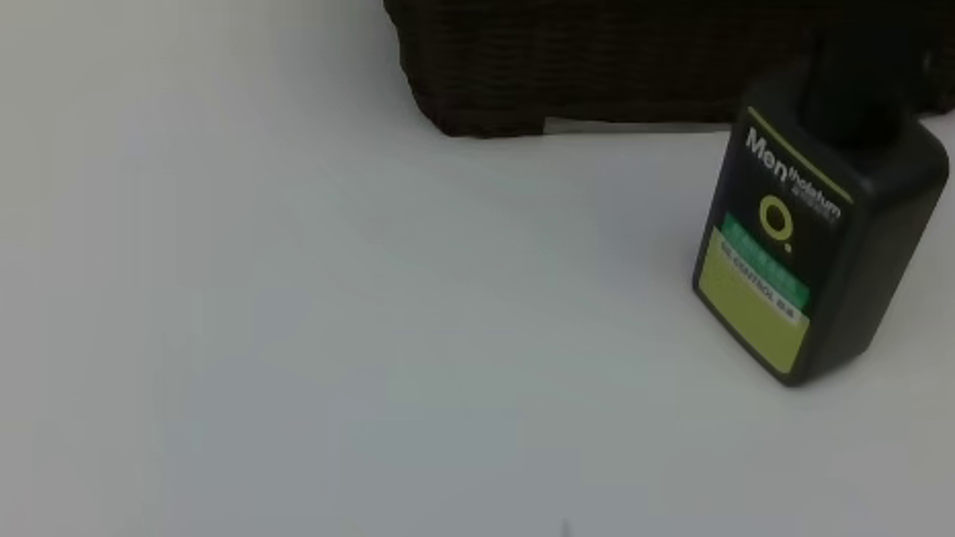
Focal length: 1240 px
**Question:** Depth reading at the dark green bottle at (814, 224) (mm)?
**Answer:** approximately 382 mm

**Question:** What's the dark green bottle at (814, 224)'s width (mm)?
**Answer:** approximately 65 mm

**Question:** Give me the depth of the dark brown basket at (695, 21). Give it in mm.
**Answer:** approximately 467 mm

